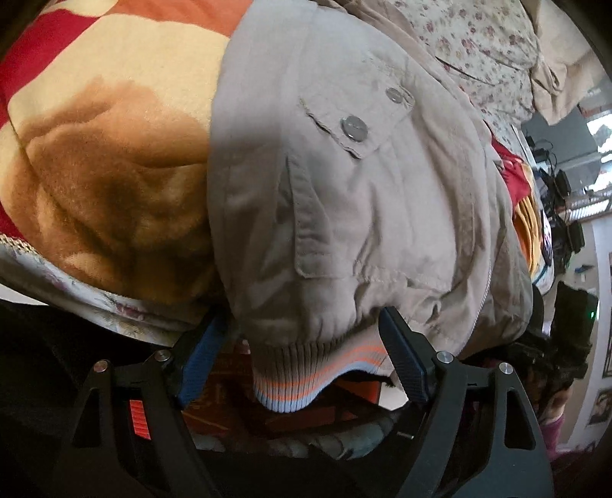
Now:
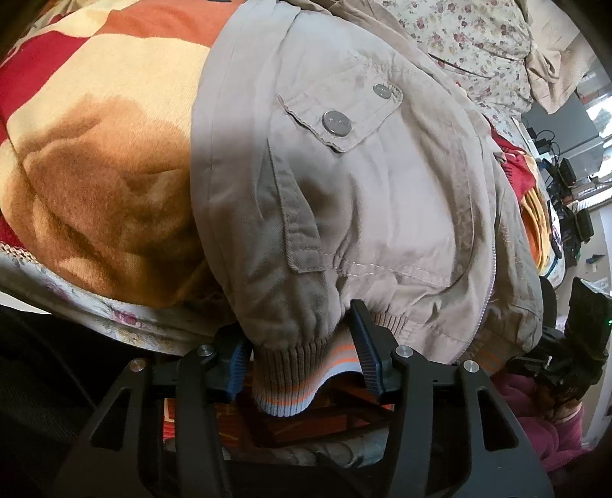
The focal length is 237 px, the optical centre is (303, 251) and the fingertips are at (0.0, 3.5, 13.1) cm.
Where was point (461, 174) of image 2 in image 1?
[466, 183]
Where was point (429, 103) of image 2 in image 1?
[439, 111]
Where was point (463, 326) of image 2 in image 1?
[460, 328]
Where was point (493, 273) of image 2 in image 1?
[488, 279]
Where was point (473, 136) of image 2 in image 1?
[478, 147]
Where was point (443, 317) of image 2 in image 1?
[442, 319]
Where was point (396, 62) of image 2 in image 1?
[409, 67]
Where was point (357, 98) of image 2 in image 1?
[372, 102]
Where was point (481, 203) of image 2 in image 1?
[483, 213]
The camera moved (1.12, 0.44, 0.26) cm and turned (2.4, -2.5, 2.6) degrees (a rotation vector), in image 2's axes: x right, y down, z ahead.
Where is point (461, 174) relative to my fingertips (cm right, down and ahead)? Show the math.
Same point in image 1: (466, 183)
Lens distortion: too large to triangulate
Depth by eye ≈ 12.4 cm
Right of the camera ≈ 10.4 cm
Down from the camera ≈ -5.1 cm
From the fingertips = (right, down, depth) - fingertips = (10.4, -5.1, 12.4) - (0.0, 3.5, 13.1) = (10.4, -8.6, -0.7) cm
Between the fingers? no
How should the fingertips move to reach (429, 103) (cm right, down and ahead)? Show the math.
Same point in image 1: (439, 111)
Lens distortion: too large to triangulate
Depth by eye ≈ 13.4 cm
Right of the camera ≈ 9.5 cm
Down from the camera ≈ -11.1 cm
From the fingertips = (right, down, depth) - fingertips = (9.5, -11.1, 13.4) - (0.0, 3.5, 13.1) = (9.5, -14.6, 0.3) cm
Between the fingers? no
